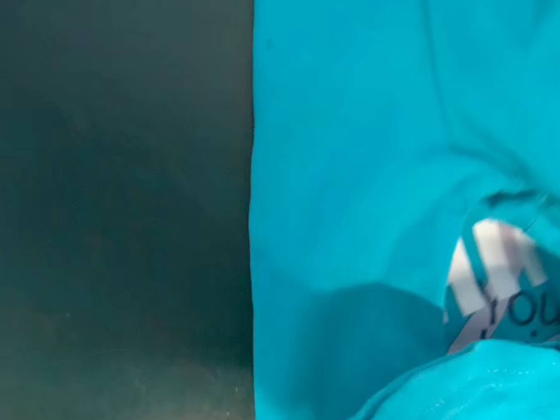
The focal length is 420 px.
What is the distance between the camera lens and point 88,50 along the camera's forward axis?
6.72 inches

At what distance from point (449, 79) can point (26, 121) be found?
0.526ft

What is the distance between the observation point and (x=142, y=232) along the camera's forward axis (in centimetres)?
16.4

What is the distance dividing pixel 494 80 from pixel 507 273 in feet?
0.24

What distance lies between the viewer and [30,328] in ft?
0.52

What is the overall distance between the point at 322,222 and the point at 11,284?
119 mm

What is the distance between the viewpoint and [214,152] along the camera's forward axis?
16.9cm

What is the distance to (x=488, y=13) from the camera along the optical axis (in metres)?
0.17

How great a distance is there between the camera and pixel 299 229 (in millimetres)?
161

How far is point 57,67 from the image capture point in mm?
169

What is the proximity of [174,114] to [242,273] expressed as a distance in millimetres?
63

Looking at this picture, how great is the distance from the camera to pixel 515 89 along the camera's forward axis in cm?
16.8

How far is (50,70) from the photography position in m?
0.17

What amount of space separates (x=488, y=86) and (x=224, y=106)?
0.10 meters

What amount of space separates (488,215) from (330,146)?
7.0 centimetres

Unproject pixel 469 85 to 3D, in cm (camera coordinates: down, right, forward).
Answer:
(-4.4, 7.4, 16.7)

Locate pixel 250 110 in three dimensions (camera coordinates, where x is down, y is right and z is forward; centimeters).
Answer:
(-3.5, -1.1, 17.1)

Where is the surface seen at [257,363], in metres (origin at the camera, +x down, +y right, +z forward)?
(0.056, -0.008, 0.155)
